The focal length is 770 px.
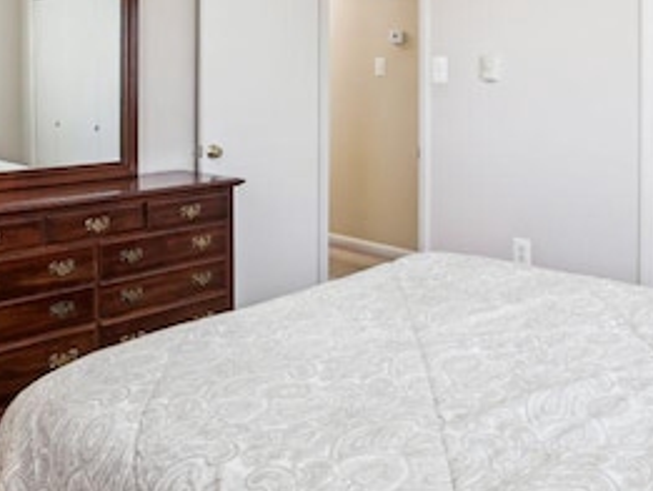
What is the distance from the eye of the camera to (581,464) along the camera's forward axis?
1141 mm

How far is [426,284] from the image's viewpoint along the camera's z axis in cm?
211

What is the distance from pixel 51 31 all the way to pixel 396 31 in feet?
8.12

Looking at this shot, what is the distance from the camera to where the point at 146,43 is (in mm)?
3514

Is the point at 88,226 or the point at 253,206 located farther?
the point at 253,206

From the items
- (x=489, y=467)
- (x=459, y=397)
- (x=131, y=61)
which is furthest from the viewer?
(x=131, y=61)

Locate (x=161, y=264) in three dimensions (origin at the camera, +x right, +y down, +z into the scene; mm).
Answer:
(-659, 60, 3188)

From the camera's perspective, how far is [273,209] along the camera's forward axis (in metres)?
3.99

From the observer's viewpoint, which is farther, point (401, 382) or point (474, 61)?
point (474, 61)

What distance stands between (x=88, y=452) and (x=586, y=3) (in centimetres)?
257

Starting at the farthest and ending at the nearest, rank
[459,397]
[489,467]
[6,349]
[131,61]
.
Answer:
[131,61]
[6,349]
[459,397]
[489,467]

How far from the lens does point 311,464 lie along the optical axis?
45.8 inches

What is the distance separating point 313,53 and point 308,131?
0.42 metres

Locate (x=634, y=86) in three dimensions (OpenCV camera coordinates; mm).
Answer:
(1218, -628, 2915)

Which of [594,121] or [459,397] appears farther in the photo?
[594,121]

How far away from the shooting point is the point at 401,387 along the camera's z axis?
56.6 inches

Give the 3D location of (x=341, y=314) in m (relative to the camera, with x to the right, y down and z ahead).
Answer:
(0.04, 0.15, 1.85)

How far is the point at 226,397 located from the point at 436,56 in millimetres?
2541

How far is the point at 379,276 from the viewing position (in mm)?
2184

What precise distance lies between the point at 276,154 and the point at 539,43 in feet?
4.77

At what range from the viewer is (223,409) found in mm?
1348

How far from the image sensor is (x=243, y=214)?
3.90m

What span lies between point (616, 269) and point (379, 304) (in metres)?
1.56
